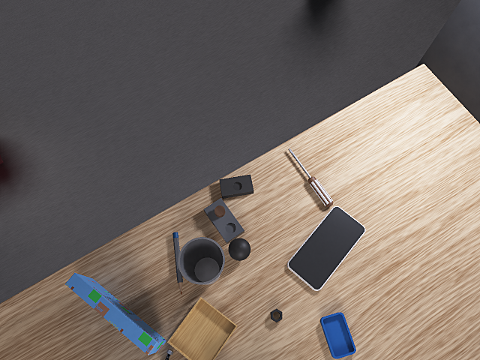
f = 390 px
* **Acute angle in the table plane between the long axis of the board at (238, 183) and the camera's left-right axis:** 10°
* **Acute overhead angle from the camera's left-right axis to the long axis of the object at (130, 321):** 36°
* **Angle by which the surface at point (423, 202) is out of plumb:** 90°
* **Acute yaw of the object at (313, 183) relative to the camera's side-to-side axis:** 58°
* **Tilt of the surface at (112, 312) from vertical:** 89°
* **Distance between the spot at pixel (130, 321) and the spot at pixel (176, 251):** 6 inches
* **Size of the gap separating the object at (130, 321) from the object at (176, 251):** 3 inches
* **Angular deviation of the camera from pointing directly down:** 21°
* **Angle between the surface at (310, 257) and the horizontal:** 0°
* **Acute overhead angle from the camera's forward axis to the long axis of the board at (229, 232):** 35°
